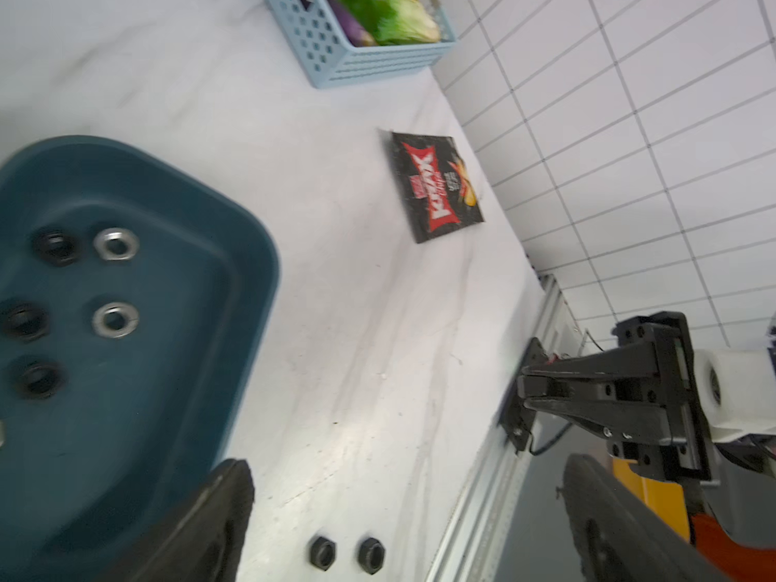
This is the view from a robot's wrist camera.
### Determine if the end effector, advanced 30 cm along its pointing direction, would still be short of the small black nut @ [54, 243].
no

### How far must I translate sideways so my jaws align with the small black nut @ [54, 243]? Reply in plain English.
The lateral move that lines the hand up with the small black nut @ [54, 243] is 0.235 m to the left.

